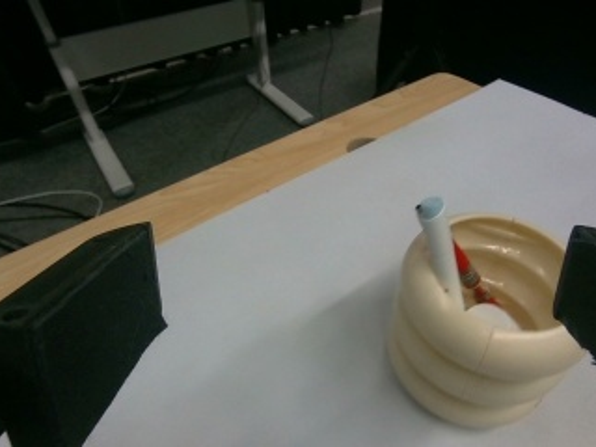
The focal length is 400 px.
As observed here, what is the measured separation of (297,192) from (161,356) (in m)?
0.20

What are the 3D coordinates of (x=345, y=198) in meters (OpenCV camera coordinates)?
(0.048, -0.025, 0.399)

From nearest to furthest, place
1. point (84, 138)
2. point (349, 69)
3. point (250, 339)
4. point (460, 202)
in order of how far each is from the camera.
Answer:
point (250, 339) → point (460, 202) → point (84, 138) → point (349, 69)

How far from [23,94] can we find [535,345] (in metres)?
1.83

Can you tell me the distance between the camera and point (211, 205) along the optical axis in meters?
0.43

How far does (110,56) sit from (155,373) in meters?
1.51

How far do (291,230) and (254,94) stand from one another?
1.64 m

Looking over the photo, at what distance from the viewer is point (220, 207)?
427 millimetres

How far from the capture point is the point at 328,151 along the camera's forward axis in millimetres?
493

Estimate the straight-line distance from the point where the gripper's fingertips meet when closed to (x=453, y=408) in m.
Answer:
0.17

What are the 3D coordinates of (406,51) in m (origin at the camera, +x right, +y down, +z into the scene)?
(0.385, -0.607, 1.399)

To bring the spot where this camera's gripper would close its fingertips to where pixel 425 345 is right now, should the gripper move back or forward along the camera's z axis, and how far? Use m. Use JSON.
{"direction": "forward", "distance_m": 0.104}

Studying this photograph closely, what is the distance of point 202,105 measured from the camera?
1.83 metres

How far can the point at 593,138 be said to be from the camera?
46.1cm

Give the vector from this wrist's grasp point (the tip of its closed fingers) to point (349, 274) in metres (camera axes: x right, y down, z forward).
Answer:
(0.027, 0.036, 0.220)

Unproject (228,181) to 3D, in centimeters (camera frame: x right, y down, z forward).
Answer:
(-7.8, -4.7, 45.8)

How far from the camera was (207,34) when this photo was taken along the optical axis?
164.0 centimetres

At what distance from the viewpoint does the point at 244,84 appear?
1.95m

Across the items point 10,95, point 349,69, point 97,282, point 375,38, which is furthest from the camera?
point 375,38

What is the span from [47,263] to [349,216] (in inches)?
11.07

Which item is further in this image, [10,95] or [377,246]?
[10,95]

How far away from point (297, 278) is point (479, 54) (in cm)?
102.5

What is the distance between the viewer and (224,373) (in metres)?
0.28

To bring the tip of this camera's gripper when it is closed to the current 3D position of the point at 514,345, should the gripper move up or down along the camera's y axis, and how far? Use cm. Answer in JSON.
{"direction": "down", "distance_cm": 4.9}

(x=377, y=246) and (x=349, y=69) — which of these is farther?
(x=349, y=69)

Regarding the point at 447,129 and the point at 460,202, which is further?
the point at 447,129

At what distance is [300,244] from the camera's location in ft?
1.17
